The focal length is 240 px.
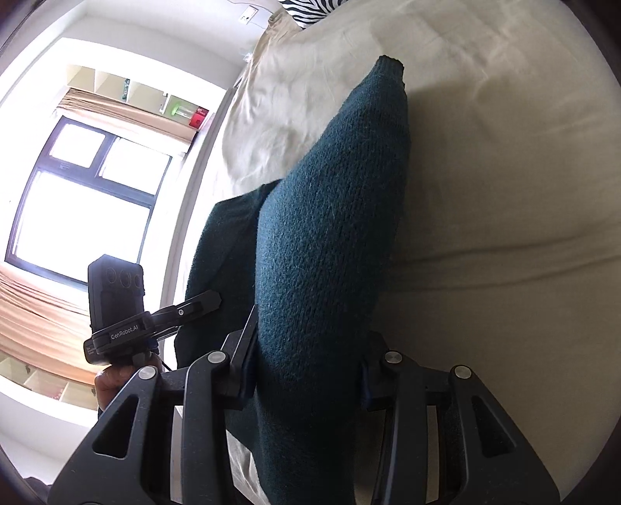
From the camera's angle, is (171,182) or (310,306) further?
(171,182)

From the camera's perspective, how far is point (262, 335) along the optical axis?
0.09 m

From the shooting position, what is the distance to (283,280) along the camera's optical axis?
0.09 m

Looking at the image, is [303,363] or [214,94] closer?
[303,363]

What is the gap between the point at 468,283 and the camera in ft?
0.38

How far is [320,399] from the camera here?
75 millimetres

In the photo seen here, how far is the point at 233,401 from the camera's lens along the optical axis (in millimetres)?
62

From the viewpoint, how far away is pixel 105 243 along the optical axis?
2.13m

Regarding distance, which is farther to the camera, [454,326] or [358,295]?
[454,326]

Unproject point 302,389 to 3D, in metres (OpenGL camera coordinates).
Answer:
(-0.002, -0.050, -0.076)

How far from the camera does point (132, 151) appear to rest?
7.640 ft

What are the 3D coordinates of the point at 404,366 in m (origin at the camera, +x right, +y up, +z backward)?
(0.033, -0.040, -0.070)

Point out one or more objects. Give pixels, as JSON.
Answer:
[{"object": "window", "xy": [78, 202]}]

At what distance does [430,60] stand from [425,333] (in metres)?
0.27

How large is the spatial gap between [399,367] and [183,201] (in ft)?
5.64

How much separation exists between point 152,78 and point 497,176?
2.95m

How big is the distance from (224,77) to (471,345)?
2898mm

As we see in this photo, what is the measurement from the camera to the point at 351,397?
0.251ft
